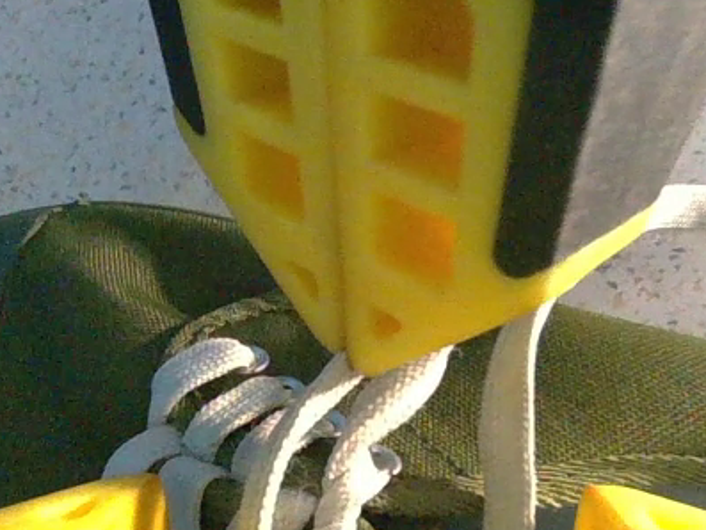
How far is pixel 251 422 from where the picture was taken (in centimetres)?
11.3

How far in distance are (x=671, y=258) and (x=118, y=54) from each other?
0.18 meters

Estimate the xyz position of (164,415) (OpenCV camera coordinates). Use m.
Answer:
(-0.032, 0.025, 0.117)

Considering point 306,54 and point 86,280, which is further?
point 86,280

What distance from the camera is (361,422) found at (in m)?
0.09

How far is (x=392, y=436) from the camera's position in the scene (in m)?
0.11

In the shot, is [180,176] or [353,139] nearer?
[353,139]

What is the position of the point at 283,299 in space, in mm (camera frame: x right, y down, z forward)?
(-14, 7, 144)

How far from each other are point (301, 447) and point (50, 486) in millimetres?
77

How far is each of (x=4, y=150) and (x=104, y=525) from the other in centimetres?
18.7

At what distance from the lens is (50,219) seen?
0.17 meters

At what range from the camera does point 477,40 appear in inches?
2.04

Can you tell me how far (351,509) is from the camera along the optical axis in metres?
0.09

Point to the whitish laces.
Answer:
(326, 465)

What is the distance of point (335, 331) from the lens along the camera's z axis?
0.09m

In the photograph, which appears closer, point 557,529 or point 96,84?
point 557,529

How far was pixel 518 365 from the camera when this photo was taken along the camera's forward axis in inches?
3.78

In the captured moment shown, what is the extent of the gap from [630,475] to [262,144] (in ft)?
0.27
